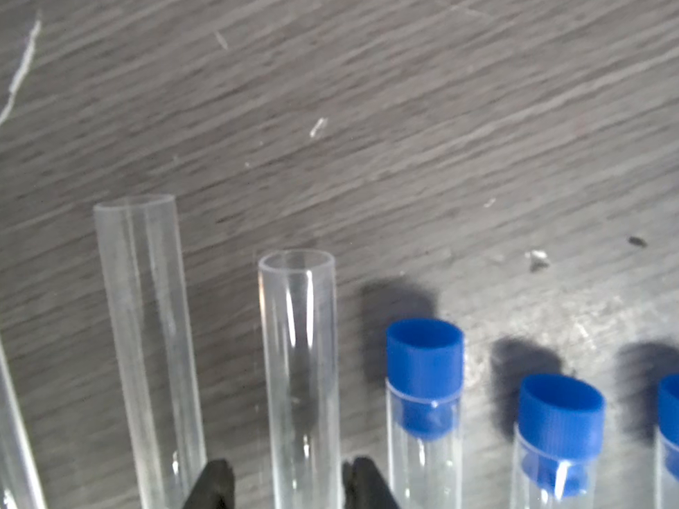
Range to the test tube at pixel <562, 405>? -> ~92 millimeters
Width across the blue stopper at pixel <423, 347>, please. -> ~14 millimeters
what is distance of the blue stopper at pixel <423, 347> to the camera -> ~89 millimeters
